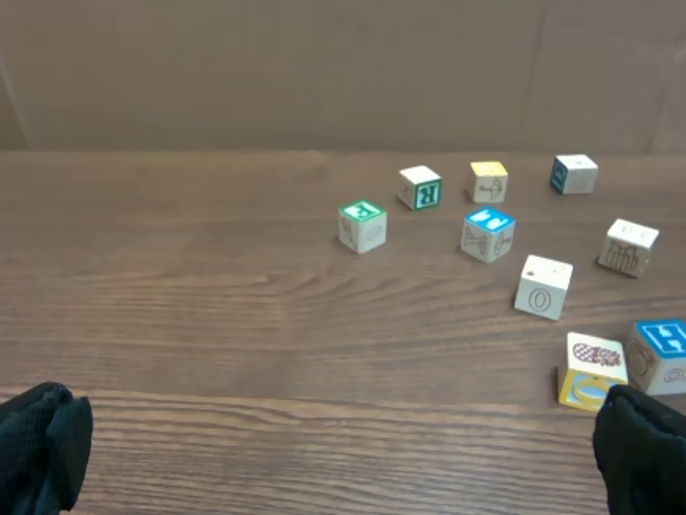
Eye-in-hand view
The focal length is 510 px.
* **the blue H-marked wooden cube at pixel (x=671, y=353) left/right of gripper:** right
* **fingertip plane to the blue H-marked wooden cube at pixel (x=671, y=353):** 154 millimetres
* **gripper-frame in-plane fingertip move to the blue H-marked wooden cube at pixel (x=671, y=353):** 193 millimetres to the right; 112 millimetres down
